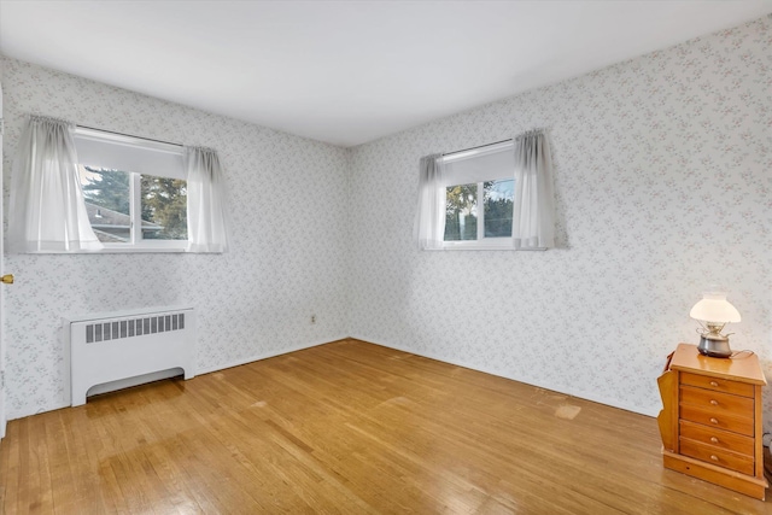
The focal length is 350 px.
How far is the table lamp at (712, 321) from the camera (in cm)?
208.2
